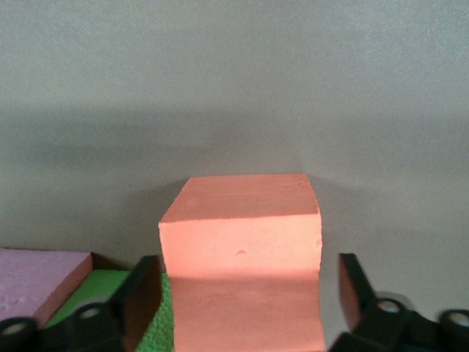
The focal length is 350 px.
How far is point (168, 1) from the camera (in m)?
0.168
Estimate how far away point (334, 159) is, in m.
0.186
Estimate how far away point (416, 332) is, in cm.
10.2
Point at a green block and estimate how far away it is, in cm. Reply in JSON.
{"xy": [92, 293], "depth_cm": 18.2}
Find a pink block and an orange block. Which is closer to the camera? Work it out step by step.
Pink block: pixel (23, 281), depth ≈ 17.1 cm
Orange block: pixel (241, 227), depth ≈ 12.8 cm
Depths: 12.8 < 17.1
Closer: orange block
